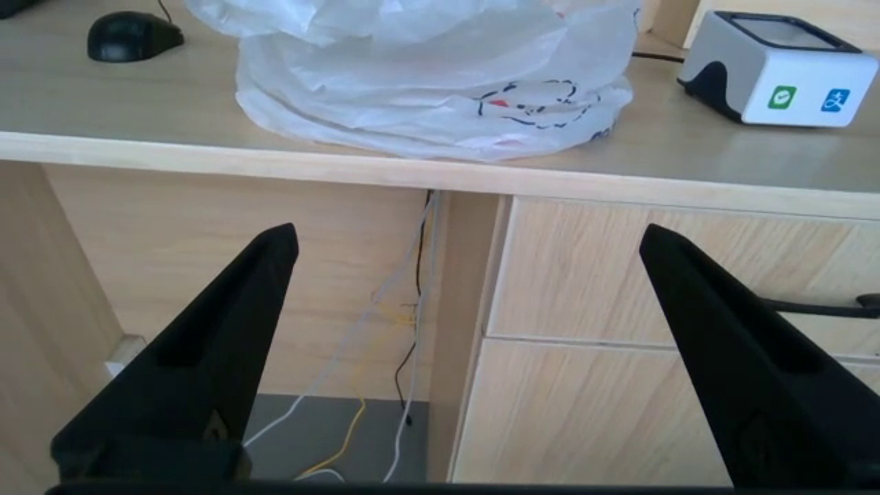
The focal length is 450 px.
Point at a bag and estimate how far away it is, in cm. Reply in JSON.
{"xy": [428, 62], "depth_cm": 23.0}
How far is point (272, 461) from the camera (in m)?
1.037
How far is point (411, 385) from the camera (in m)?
1.101
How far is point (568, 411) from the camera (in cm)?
42.5
